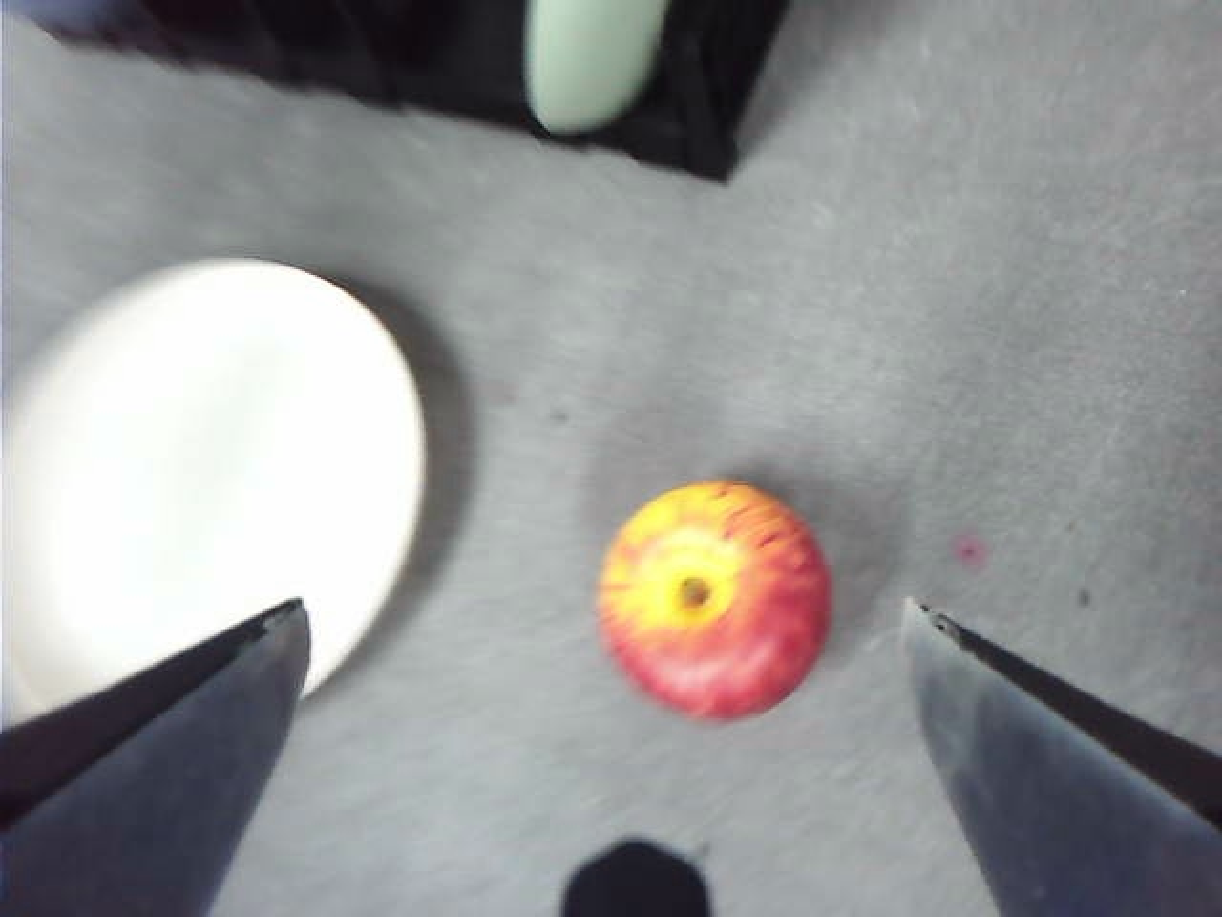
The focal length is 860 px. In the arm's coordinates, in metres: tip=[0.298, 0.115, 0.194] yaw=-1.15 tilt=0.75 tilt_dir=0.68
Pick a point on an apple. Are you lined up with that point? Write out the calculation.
Apple: pixel (715, 597)
Going straight down, the gripper lands at: (719, 691)
Gap right in the picture: about 0.000 m
Gap up in the picture: about 0.026 m
Picture right, in the arm's axes = (cos(yaw), sin(yaw)) = (cos(-1.15), sin(-1.15)) = (0.408, -0.913)
Picture up, in the arm's axes = (-sin(yaw), cos(yaw)) = (0.913, 0.408)
Move = gap right * picture right + gap up * picture up = 0.000 * (0.408, -0.913) + 0.026 * (0.913, 0.408) = (0.024, 0.011) m
Target = tip + move = (0.298, 0.115) + (0.024, 0.011) = (0.322, 0.126) m
Length of the move = sqrt(0.024^2 + 0.011^2) = 0.026 m
Lined up (within 0.02 m)? 0.026 >= 0.02, so no
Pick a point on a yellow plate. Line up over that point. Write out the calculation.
Yellow plate: pixel (201, 467)
Going straight down, the gripper lands at: (719, 691)
Gap right in the picture: about -0.229 m
Gap up in the picture: about 0.100 m
Picture right, in the arm's axes = (cos(yaw), sin(yaw)) = (cos(-1.15), sin(-1.15)) = (0.408, -0.913)
Picture up, in the arm's axes = (-sin(yaw), cos(yaw)) = (0.913, 0.408)
Move = gap right * picture right + gap up * picture up = -0.229 * (0.408, -0.913) + 0.100 * (0.913, 0.408) = (-0.002, 0.250) m
Target = tip + move = (0.298, 0.115) + (-0.002, 0.250) = (0.296, 0.365) m
Length of the move = sqrt((-0.002)^2 + 0.250^2) = 0.250 m
Lined up already (within 0.02 m)? 0.250 >= 0.02, so no
